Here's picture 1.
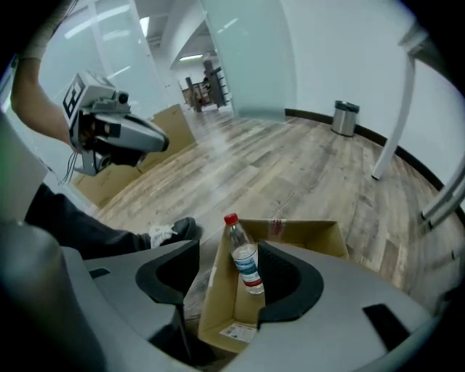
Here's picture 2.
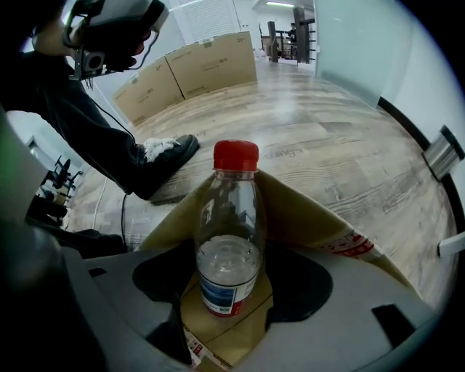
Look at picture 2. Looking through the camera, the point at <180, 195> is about 29.5 centimetres away.
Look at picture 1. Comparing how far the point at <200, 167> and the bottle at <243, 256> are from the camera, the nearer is the bottle at <243, 256>.
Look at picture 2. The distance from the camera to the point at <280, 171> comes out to 25.9 centimetres.
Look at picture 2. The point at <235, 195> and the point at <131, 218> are 44.0 centimetres apart.
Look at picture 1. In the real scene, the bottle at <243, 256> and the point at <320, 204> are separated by 39.6 centimetres, point to point.
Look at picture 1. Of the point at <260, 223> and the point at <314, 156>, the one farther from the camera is the point at <314, 156>.
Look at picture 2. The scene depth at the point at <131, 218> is 30.2 centimetres.
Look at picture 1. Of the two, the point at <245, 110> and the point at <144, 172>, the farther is the point at <245, 110>.
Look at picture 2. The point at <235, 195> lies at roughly 7.1 centimetres from the camera.
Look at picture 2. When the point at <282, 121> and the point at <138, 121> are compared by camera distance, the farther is the point at <138, 121>.
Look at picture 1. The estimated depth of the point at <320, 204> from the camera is 39.1 centimetres.
